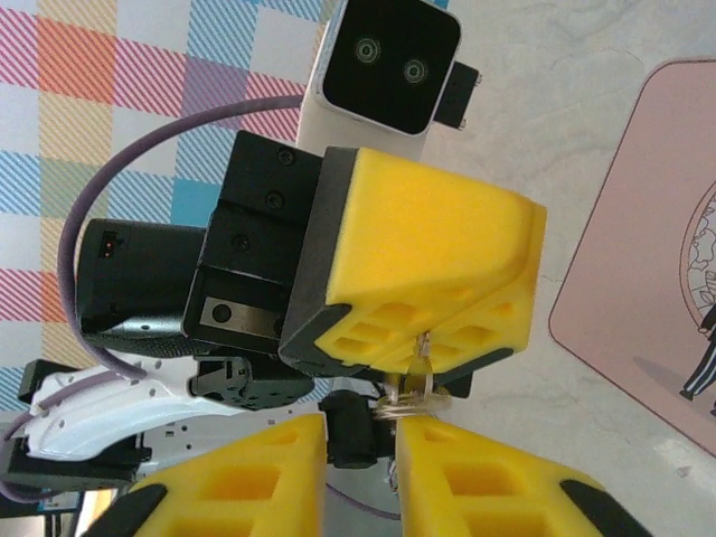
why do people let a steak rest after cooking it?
resting helps the meat hold on to its juices so less runs out when you cut it.
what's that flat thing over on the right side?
it's a pink mat or board with rounded corners and a printed drawing on it.
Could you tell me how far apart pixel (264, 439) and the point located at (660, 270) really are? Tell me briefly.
Best guess: 23.7 cm.
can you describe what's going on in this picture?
a robot arm with a yellow and black gripper is seen up close, with another pair of yellow gripper fingers poking in from the bottom edge. there's a small clear and metallic item between the grippers. behind them are a colorful checkered cloth, a pale marbled surface and a pink mat with a drawing on it.
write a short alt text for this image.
two yellow robot grippers meet around a small shiny item above a pale surface, with a checkered cloth and a pink mat nearby.
